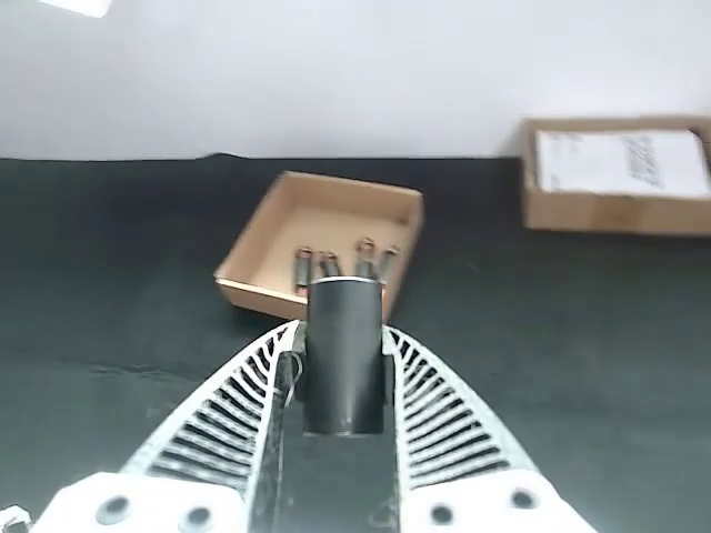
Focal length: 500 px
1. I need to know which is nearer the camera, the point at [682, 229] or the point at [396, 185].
point at [682, 229]
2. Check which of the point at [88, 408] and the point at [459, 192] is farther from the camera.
point at [459, 192]
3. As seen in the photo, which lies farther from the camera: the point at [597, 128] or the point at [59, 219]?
point at [59, 219]
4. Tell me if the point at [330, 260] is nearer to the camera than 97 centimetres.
Yep.
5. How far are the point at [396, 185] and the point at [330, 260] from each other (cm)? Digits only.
13.6
